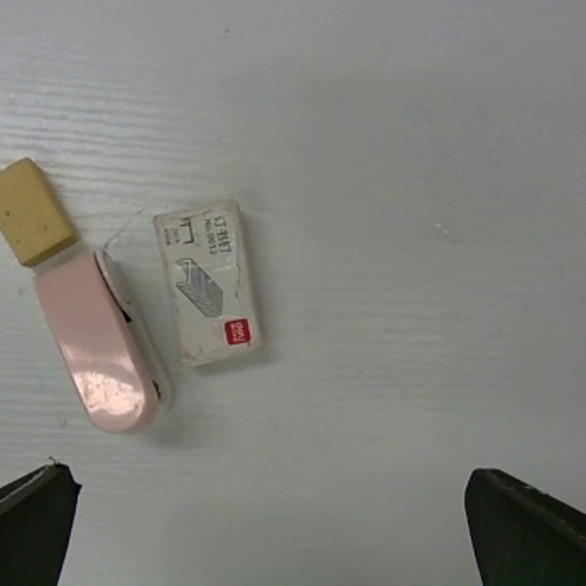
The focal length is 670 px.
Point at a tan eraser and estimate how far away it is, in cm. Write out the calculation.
Position in the image: (19, 196)
Opposite edges: (3, 169), (52, 254)
Span in pixels = √((52 − 3)² + (254 − 169)²) = 98 px
Physical span ≈ 3.4 cm
Depth = focal length × physical span ÷ span in pixels = 670 × 3.4 ÷ 98 = 23.2 cm
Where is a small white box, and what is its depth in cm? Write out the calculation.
Position in the image: (201, 244)
Opposite edges: (195, 210), (226, 358)
Span in pixels = √((226 − 195)² + (358 − 210)²) = 151 px
Physical span ≈ 5.3 cm
Depth = focal length × physical span ÷ span in pixels = 670 × 5.3 ÷ 151 = 23.5 cm
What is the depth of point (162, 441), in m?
0.253
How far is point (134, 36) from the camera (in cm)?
24.2
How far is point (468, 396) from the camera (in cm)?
25.6
